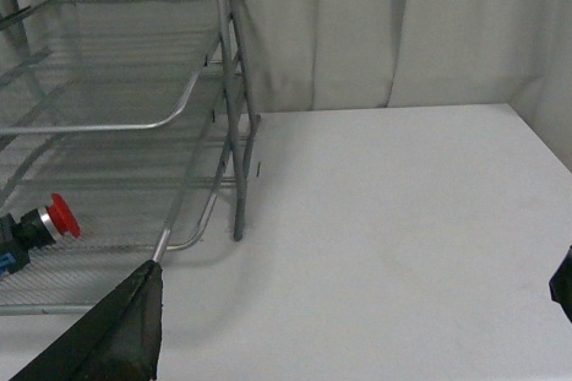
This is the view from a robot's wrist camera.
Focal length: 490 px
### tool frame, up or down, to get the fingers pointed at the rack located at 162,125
down

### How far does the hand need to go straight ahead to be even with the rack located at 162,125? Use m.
0.268

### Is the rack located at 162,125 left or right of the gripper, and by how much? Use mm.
left 120

